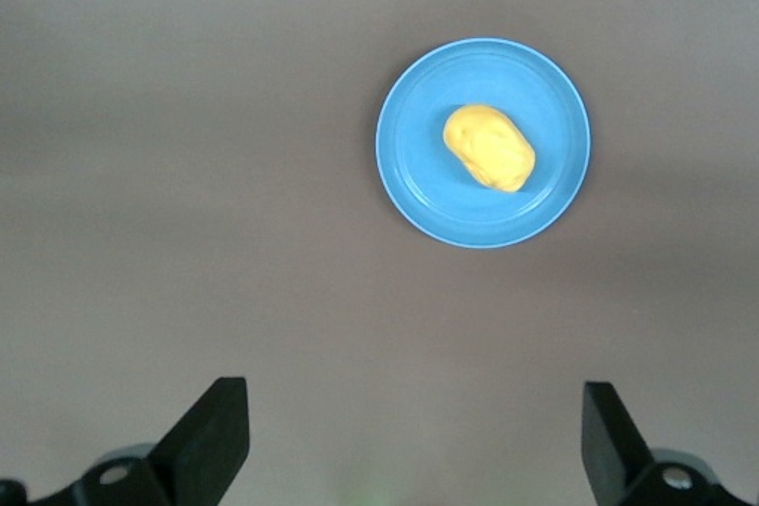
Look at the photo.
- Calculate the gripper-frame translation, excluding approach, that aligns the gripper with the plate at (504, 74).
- right: 5.8 cm, up: 12.0 cm
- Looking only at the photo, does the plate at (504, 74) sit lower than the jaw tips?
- no
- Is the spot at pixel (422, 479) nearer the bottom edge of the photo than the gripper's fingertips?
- yes
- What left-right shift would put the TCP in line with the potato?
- right: 3.5 cm
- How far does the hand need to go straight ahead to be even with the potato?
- approximately 34.4 cm
